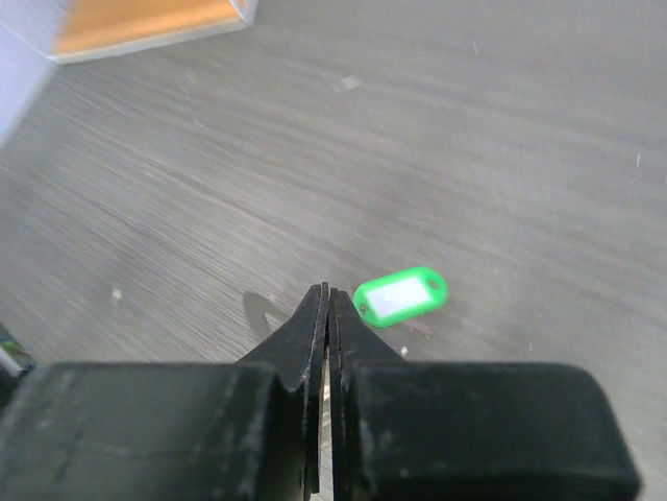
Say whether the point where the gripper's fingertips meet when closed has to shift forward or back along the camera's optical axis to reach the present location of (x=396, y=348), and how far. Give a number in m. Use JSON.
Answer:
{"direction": "forward", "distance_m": 0.138}

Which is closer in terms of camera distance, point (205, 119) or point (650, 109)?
point (650, 109)

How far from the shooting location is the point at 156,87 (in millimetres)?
460

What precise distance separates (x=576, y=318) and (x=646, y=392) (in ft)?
0.173

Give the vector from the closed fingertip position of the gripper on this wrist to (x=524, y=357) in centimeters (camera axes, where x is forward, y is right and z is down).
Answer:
(11.0, 12.4, 5.1)

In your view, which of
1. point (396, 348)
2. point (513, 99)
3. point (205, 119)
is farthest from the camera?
point (205, 119)

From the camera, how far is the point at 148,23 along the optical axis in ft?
1.584

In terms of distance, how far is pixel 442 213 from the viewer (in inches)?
12.04

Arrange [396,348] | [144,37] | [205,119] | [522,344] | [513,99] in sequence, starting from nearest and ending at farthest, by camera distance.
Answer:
[522,344] → [396,348] → [513,99] → [205,119] → [144,37]

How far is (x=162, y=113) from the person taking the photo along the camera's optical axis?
0.443 meters

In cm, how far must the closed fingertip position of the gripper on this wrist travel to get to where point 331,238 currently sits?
18.2

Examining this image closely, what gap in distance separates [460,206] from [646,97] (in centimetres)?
14.7

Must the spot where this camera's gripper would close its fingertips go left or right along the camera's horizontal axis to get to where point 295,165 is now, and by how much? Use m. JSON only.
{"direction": "left", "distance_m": 0.032}

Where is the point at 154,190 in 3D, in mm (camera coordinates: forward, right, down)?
(411, -183, -60)

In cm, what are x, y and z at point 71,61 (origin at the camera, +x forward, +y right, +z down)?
(53.2, -34.8, -24.9)

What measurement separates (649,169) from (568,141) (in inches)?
2.09

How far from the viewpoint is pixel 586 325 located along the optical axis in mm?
254

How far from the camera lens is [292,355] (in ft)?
0.278

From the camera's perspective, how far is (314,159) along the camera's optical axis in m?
0.359

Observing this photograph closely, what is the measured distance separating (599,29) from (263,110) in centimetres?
28.8

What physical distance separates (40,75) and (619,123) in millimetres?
670

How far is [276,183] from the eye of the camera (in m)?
0.364

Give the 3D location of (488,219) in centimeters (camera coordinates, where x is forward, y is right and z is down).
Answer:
(29.3, 11.0, -2.2)

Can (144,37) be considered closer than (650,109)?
No

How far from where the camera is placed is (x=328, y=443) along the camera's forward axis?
0.378ft

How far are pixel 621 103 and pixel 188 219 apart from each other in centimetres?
36.4
